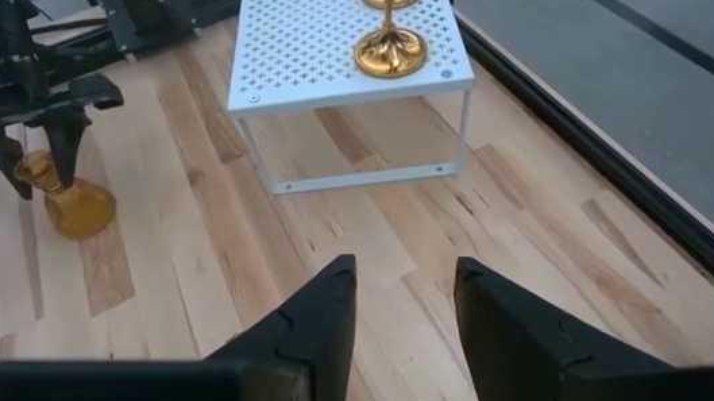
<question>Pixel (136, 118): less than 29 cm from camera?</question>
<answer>No</answer>
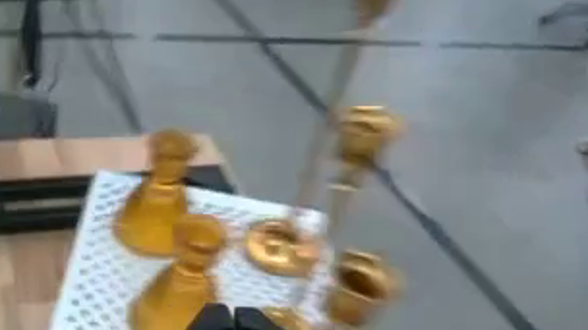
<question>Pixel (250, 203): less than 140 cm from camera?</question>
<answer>Yes</answer>
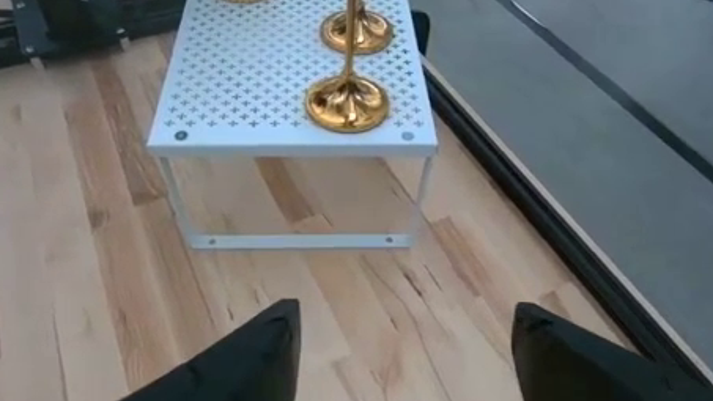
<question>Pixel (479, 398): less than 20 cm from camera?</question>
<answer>No</answer>
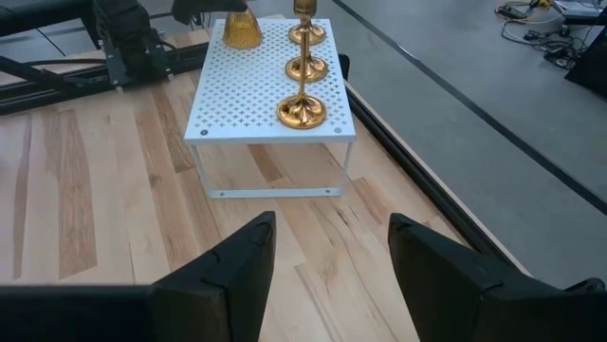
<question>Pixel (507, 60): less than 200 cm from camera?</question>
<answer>No</answer>
